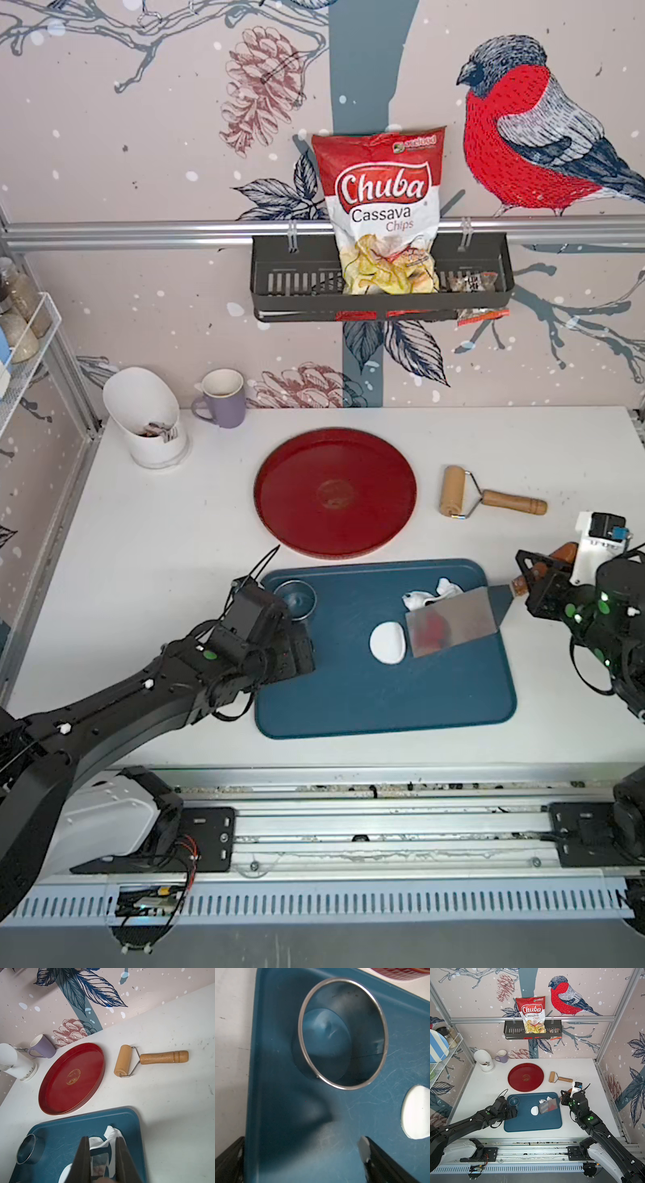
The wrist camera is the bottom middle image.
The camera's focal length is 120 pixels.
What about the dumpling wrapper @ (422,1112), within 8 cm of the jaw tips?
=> No.
